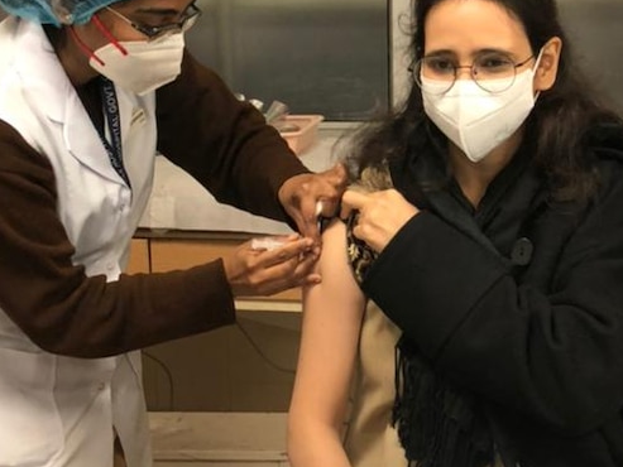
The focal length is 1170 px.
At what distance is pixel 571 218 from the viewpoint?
1532 millimetres

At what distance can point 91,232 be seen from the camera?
1674 mm

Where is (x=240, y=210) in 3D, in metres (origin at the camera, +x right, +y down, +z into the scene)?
(-0.13, -0.04, 2.14)

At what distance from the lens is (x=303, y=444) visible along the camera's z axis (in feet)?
5.13

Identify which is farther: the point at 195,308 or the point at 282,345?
the point at 282,345

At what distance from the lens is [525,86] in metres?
1.55

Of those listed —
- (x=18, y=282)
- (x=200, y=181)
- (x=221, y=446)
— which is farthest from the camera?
(x=221, y=446)

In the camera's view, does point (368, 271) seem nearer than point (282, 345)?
Yes

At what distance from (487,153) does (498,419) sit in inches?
14.3

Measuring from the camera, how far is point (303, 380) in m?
1.59

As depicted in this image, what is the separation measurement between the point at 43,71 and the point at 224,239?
0.85 metres

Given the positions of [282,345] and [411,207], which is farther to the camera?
[282,345]

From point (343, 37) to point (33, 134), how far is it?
4.83 feet

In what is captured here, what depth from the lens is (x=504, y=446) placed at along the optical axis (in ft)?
4.91

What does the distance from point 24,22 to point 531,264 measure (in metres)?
0.79

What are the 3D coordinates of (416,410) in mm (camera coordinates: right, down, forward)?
(138, 233, 1539)

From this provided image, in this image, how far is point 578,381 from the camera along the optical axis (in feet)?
4.74

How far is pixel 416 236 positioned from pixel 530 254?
177 millimetres

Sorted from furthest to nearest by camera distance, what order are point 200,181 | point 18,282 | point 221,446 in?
1. point 221,446
2. point 200,181
3. point 18,282

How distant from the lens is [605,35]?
2.76 m

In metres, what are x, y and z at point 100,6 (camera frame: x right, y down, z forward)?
(-0.29, -0.31, 1.58)

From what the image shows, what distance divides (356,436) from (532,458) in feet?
0.83

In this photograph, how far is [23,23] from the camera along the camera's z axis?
1.66 metres
